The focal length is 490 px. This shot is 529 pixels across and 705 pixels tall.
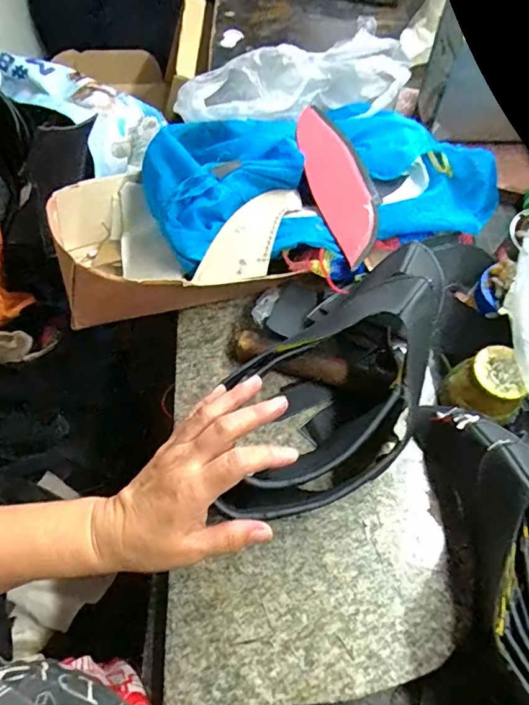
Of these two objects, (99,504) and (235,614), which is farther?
(235,614)

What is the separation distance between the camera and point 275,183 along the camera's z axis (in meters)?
0.552

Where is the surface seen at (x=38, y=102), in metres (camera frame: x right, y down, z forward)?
(-0.328, -0.362, 0.709)

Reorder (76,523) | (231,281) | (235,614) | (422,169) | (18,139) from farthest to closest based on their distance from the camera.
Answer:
(18,139), (422,169), (231,281), (235,614), (76,523)

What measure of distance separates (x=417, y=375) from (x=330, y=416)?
0.102 metres

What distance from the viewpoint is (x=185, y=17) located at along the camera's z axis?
2.934 ft

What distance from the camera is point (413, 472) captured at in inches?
18.71

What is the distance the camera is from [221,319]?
55.3 centimetres

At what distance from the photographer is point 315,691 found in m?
0.388

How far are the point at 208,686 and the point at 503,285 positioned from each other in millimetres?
450

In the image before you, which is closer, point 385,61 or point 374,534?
point 374,534

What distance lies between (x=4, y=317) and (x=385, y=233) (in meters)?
0.537

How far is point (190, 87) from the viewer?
0.582m

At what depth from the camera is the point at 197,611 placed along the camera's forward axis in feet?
1.354

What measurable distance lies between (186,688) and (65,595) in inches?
12.81

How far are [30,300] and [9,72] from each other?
1.059ft

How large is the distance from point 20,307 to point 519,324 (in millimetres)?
668

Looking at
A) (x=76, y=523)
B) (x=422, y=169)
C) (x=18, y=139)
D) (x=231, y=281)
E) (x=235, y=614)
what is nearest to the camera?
(x=76, y=523)

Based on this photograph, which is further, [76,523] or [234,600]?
[234,600]

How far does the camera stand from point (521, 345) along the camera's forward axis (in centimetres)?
43.4

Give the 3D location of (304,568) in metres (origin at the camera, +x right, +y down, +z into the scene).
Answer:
(0.035, 0.190, 0.431)

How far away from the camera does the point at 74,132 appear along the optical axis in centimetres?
59.7

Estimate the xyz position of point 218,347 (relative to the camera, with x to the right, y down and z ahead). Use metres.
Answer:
(-0.051, -0.005, 0.535)
